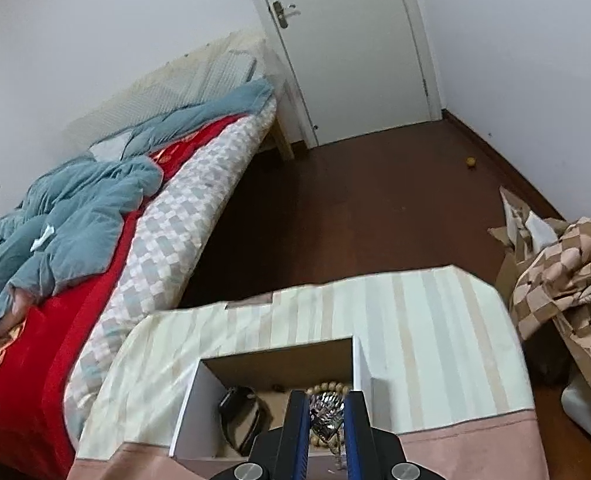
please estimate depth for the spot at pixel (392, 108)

About 220.6 cm from the camera.

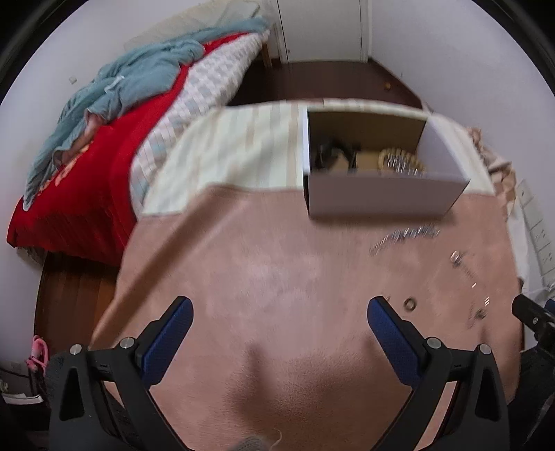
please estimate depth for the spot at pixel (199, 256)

About 22.9 cm from the camera.

